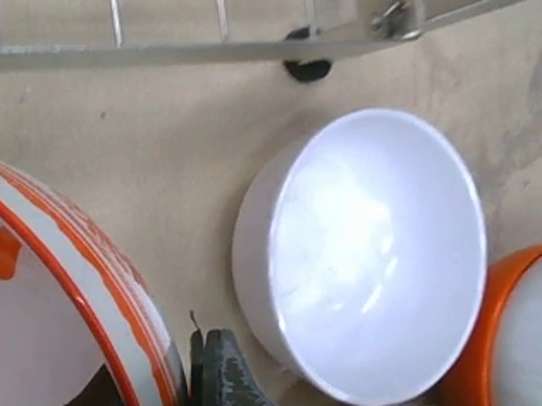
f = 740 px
Estimate the distance from the camera to the surface at (523, 384). (in centimetres)
about 28.8 cm

What's the distance from my viewpoint to the surface at (207, 38)? (in centimetres)
about 29.7 cm

Which of the two, the surface at (267, 217) or the surface at (312, 329), is further from the camera?
the surface at (312, 329)

What's the camera depth reading for the surface at (169, 155)? (in centimetres)
about 28.5 cm

